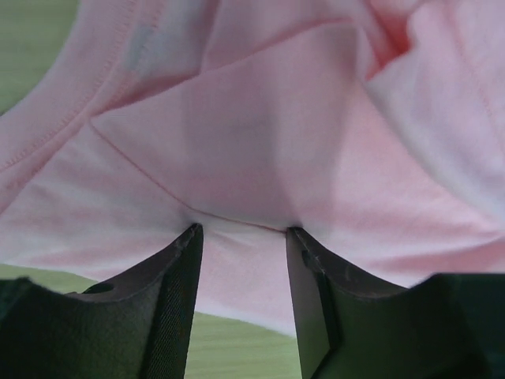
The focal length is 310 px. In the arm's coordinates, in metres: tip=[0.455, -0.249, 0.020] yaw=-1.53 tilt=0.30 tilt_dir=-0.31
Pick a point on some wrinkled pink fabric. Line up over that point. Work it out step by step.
Wrinkled pink fabric: at (249, 118)
Spot straight below the gripper: (245, 226)
Gap right in the image ~ 0.001 m
Gap up in the image ~ 0.054 m
Image right, in the arm's axes = (cos(yaw), sin(yaw)) = (cos(-1.53), sin(-1.53)) = (0.041, -0.999)
Image up, in the arm's axes = (-sin(yaw), cos(yaw)) = (0.999, 0.041)
Move = gap right * image right + gap up * image up = 0.001 * (0.041, -0.999) + 0.054 * (0.999, 0.041) = (0.054, 0.001) m
Goal = tip + move = (0.455, -0.249) + (0.054, 0.001) = (0.509, -0.248) m
Length of the move = sqrt(0.054**2 + 0.001**2) = 0.054 m
Already lined up (within 0.02 m)? 0.054 >= 0.02, so no
